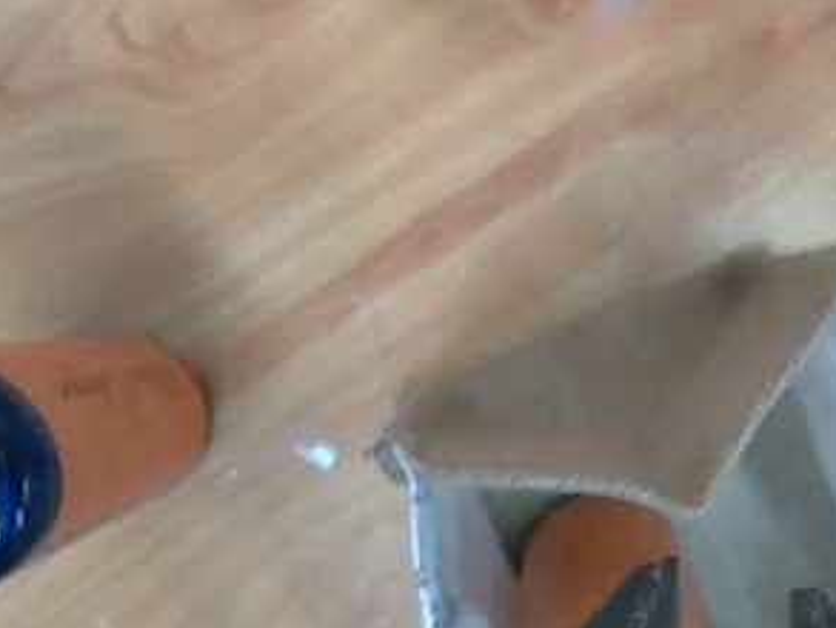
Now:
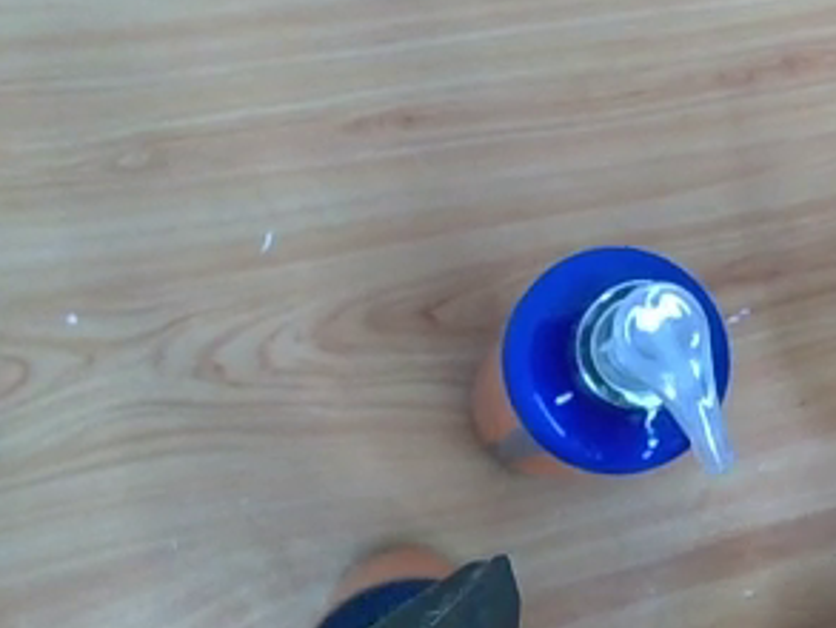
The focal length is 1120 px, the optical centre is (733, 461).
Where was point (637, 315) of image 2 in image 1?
out of view
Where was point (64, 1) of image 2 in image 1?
out of view
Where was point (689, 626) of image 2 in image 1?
[412, 322]
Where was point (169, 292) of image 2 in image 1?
out of view
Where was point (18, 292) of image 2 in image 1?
out of view
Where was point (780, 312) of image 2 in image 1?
out of view
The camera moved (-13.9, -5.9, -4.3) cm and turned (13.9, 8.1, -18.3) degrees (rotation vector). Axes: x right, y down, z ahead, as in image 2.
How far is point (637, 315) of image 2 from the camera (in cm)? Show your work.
Match in image 1: out of view, so can't triangulate
Estimated depth ≈ 22.4 cm
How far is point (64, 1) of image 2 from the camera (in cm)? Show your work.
Match in image 1: out of view, so can't triangulate
Estimated depth ≈ 35.4 cm
